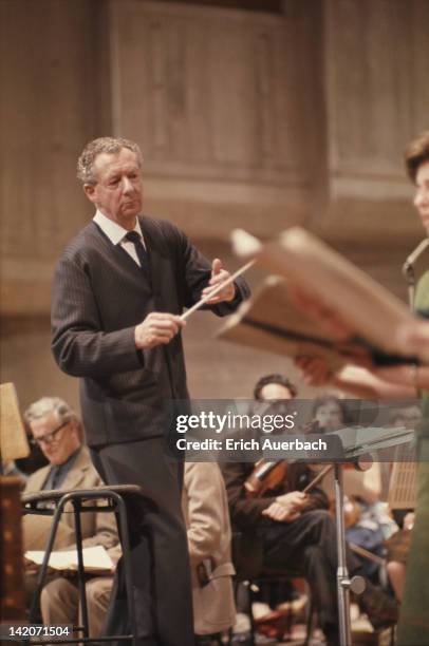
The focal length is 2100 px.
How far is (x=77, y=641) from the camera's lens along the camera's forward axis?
555 cm

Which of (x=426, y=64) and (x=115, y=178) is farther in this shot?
(x=426, y=64)

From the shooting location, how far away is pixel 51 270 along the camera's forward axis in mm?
15273

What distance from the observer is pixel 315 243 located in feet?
10.7

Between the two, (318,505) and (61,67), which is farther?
(61,67)

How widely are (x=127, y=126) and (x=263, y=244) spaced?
11889 millimetres

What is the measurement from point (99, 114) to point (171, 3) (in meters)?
1.04

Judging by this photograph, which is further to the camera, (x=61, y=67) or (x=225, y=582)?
(x=61, y=67)

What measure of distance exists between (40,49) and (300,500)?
8.01m

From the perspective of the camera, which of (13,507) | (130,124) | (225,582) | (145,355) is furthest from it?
(130,124)

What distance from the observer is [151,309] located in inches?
240

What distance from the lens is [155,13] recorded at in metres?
15.4

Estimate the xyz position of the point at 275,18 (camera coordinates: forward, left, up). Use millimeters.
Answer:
(16281, -472, 2366)

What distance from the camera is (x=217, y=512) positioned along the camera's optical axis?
8258 mm

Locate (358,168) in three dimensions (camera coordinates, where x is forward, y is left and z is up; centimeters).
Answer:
(1580, -109, 117)

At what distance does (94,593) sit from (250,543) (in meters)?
1.29

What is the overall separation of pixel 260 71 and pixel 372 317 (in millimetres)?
12913

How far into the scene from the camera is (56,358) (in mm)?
5820

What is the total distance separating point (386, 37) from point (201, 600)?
8.75 m

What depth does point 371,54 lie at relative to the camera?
16047mm

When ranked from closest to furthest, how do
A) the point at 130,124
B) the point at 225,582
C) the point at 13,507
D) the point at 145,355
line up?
the point at 13,507, the point at 145,355, the point at 225,582, the point at 130,124

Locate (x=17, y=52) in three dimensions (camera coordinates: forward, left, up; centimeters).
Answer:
(1547, 145, 200)

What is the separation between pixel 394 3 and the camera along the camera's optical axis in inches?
644
